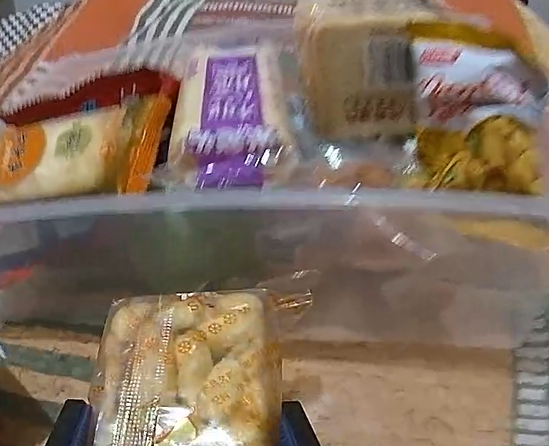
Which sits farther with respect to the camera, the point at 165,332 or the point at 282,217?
the point at 282,217

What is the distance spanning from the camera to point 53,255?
0.17 meters

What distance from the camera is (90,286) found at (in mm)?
180

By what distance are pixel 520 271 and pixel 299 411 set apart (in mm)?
85

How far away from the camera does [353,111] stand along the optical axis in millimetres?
200

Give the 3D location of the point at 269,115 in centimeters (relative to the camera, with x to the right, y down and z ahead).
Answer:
(-0.1, -3.8, 17.1)

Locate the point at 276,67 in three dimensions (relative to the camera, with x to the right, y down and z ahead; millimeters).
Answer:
(3, -68, 205)

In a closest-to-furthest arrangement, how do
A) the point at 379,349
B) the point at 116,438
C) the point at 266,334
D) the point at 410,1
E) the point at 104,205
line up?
1. the point at 116,438
2. the point at 266,334
3. the point at 104,205
4. the point at 379,349
5. the point at 410,1

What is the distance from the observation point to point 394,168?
180 millimetres

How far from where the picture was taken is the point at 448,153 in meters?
0.17

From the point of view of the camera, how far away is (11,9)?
1557 mm

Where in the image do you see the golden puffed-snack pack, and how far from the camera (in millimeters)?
(188, 428), 101 millimeters

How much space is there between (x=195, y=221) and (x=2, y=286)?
11.4 cm

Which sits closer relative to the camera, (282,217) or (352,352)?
(282,217)

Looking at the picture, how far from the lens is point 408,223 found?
13.3 cm

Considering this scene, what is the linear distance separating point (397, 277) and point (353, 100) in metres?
0.08

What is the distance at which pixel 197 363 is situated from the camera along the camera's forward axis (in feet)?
0.37

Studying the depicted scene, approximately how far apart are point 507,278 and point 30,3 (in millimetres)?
1914
